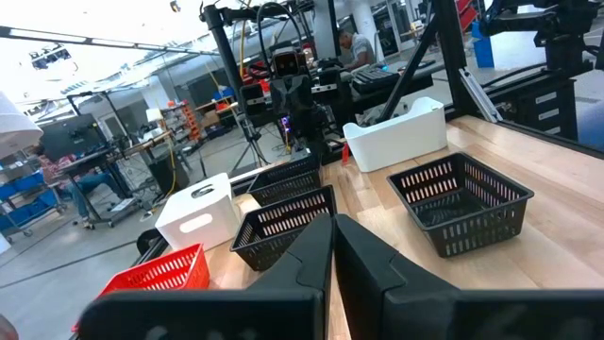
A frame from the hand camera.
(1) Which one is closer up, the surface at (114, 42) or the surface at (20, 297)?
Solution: the surface at (20, 297)
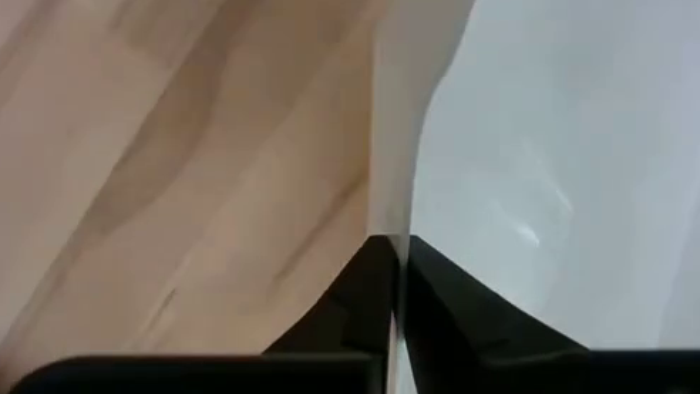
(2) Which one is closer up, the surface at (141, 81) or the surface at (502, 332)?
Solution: the surface at (502, 332)
